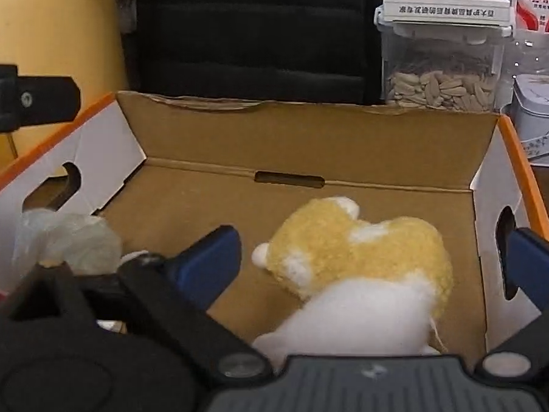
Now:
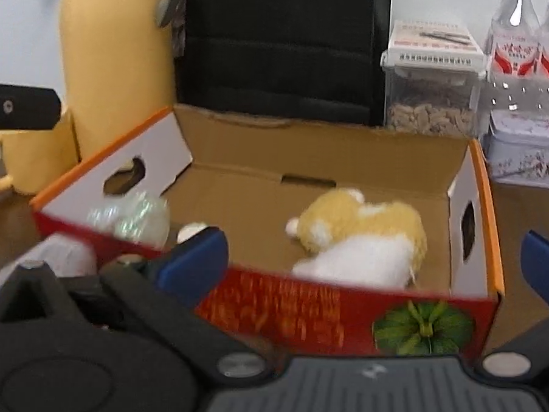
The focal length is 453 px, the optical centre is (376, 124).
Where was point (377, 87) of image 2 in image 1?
[372, 52]
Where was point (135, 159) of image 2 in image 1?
[68, 165]
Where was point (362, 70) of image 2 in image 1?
[351, 31]
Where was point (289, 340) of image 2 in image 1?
out of view
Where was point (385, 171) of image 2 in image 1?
[388, 161]
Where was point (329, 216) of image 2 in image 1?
[310, 242]
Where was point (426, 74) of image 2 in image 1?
[435, 32]
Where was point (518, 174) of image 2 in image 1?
out of view
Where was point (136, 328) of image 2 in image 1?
on the gripper
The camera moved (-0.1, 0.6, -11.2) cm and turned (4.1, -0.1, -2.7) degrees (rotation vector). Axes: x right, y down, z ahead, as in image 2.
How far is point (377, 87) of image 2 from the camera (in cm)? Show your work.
Same point in image 1: (372, 52)
Lens distortion: small
With the camera's turn undone = (372, 52) rotated by (-4.1, 0.1, 2.7) degrees = (375, 85)
Disparity in x = 375 − 377 = -2 px, too small to triangulate
Depth by eye ≈ 53.1 cm
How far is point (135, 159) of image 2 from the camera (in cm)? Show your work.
Same point in image 1: (68, 165)
Lens distortion: too large to triangulate
Depth by eye ≈ 39.4 cm
